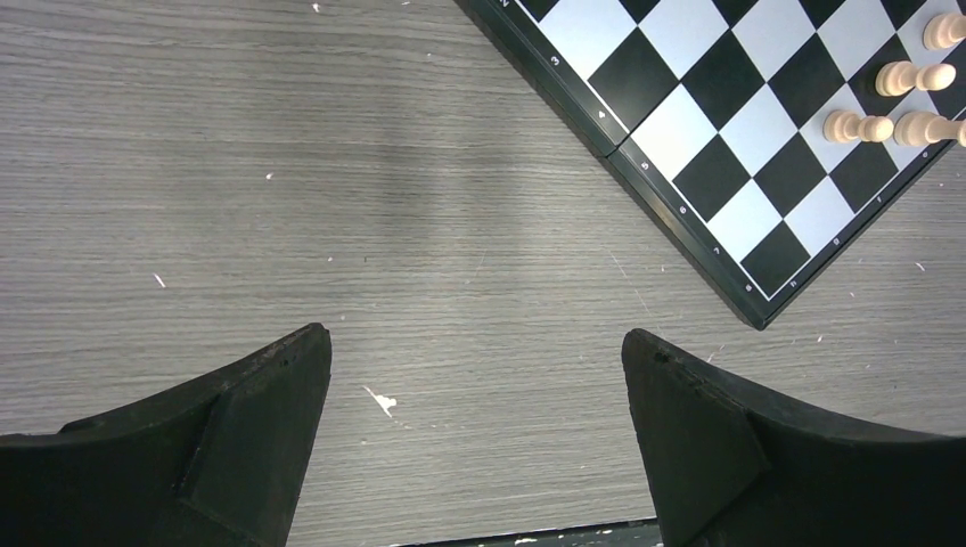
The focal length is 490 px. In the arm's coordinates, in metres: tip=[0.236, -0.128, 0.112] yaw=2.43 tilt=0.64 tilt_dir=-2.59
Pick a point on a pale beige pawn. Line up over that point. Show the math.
Pale beige pawn: pixel (846, 128)
Going straight down, the gripper lands at: (434, 260)
Error right in the image ≈ 0.195 m
Error up in the image ≈ 0.063 m
Image right, in the arm's axes = (cos(yaw), sin(yaw)) = (cos(2.43), sin(2.43)) = (-0.757, 0.653)
Image up, in the arm's axes = (-sin(yaw), cos(yaw)) = (-0.653, -0.757)
Move = error right × image right + error up × image up = 0.195 × (-0.757, 0.653) + 0.063 × (-0.653, -0.757) = (-0.189, 0.080) m
New position = tip + move = (0.236, -0.128) + (-0.189, 0.080) = (0.047, -0.048) m
Distance to move = √((-0.189)² + 0.080²) = 0.205 m
Already lined up (within 0.02 m)? 0.205 ≥ 0.02, so no
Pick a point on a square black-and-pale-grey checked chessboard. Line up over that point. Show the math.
Square black-and-pale-grey checked chessboard: pixel (695, 86)
Going straight down, the gripper lands at: (434, 260)
Error right in the image ≈ 0.119 m
Error up in the image ≈ 0.081 m
Image right, in the arm's axes = (cos(yaw), sin(yaw)) = (cos(2.43), sin(2.43)) = (-0.757, 0.653)
Image up, in the arm's axes = (-sin(yaw), cos(yaw)) = (-0.653, -0.757)
Move = error right × image right + error up × image up = 0.119 × (-0.757, 0.653) + 0.081 × (-0.653, -0.757) = (-0.143, 0.016) m
New position = tip + move = (0.236, -0.128) + (-0.143, 0.016) = (0.093, -0.112) m
Distance to move = √((-0.143)² + 0.016²) = 0.144 m
Already lined up (within 0.02 m)? 0.144 ≥ 0.02, so no
